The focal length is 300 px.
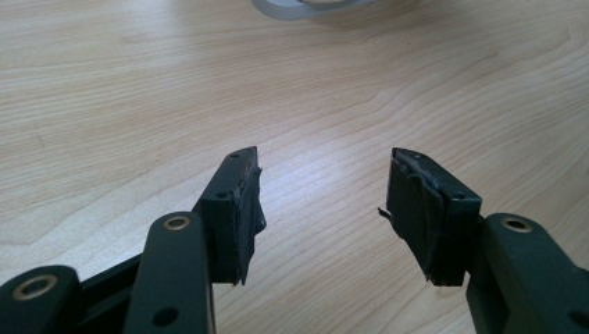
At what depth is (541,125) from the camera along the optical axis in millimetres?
254

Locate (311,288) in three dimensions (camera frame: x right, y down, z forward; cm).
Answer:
(0.9, 6.2, 15.2)

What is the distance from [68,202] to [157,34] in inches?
4.75

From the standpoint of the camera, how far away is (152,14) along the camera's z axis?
205mm

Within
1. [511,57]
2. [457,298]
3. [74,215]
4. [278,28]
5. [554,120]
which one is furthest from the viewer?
[511,57]

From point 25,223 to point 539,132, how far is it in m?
0.350

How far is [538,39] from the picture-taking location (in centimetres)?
31.6

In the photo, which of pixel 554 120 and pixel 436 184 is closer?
pixel 436 184

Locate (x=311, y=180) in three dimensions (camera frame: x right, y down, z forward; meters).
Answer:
(0.011, 0.008, 0.178)

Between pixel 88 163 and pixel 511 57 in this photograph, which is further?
pixel 511 57

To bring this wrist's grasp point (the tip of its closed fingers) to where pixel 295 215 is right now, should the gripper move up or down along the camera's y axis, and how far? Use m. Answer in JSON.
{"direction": "down", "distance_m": 0.020}

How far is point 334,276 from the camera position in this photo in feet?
0.516

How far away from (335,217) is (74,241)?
0.129m

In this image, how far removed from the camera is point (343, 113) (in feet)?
0.679

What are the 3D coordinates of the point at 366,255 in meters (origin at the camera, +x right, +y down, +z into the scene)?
(0.040, 0.049, 0.166)

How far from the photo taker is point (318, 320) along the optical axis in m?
0.146

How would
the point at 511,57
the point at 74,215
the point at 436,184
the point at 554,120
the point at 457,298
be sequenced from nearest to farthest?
the point at 436,184 < the point at 74,215 < the point at 457,298 < the point at 554,120 < the point at 511,57

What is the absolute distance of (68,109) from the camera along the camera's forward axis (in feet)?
0.531

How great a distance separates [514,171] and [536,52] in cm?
16.8

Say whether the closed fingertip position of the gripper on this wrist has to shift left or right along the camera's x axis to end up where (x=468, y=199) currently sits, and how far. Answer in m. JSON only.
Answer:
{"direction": "right", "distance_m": 0.032}

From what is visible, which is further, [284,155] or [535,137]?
[535,137]

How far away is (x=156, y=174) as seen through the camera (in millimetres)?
158

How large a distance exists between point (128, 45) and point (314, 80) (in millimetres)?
123

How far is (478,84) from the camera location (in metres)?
0.258

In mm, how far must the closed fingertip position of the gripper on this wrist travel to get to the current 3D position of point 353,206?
72

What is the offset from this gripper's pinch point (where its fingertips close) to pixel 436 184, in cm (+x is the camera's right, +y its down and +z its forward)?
(2.8, -0.2, -3.3)

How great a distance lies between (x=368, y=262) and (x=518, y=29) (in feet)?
1.039
